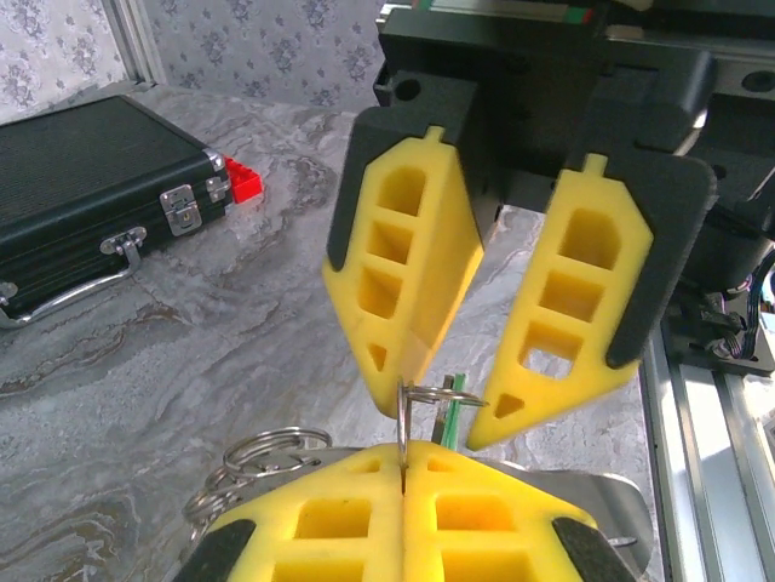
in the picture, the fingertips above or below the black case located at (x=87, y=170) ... below
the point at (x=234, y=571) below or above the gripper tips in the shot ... below
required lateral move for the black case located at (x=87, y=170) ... left
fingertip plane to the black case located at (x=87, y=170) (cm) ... 31.3
